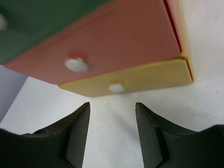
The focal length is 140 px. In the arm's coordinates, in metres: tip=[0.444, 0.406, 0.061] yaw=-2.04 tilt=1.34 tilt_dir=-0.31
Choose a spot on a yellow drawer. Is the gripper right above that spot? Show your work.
Yellow drawer: pixel (140, 74)
Spot straight below the gripper: (139, 118)
Error right in the picture ≈ 0.030 m
Error up in the picture ≈ 0.036 m
Picture right, in the arm's axes = (cos(yaw), sin(yaw)) = (cos(-2.04), sin(-2.04)) = (-0.452, -0.892)
Picture up, in the arm's axes = (-sin(yaw), cos(yaw)) = (0.892, -0.452)
Move = error right × picture right + error up × picture up = 0.030 × (-0.452, -0.892) + 0.036 × (0.892, -0.452) = (0.019, -0.043) m
Target = tip + move = (0.444, 0.406) + (0.019, -0.043) = (0.463, 0.363) m
Length of the move = √(0.019² + (-0.043)²) = 0.047 m
Lined up (within 0.02 m)? 0.047 ≥ 0.02, so no
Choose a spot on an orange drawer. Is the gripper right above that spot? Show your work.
Orange drawer: pixel (116, 38)
Spot straight below the gripper: (139, 118)
Error right in the picture ≈ 0.040 m (measured parallel to the ground, though from here the point appears left of the landing spot)
Error up in the picture ≈ 0.035 m
Picture right, in the arm's axes = (cos(yaw), sin(yaw)) = (cos(-2.04), sin(-2.04)) = (-0.452, -0.892)
Picture up, in the arm's axes = (-sin(yaw), cos(yaw)) = (0.892, -0.452)
Move = error right × picture right + error up × picture up = 0.040 × (-0.452, -0.892) + 0.035 × (0.892, -0.452) = (0.013, -0.052) m
Target = tip + move = (0.444, 0.406) + (0.013, -0.052) = (0.457, 0.354) m
Length of the move = √(0.013² + (-0.052)²) = 0.054 m
Lined up (within 0.02 m)? 0.054 ≥ 0.02, so no
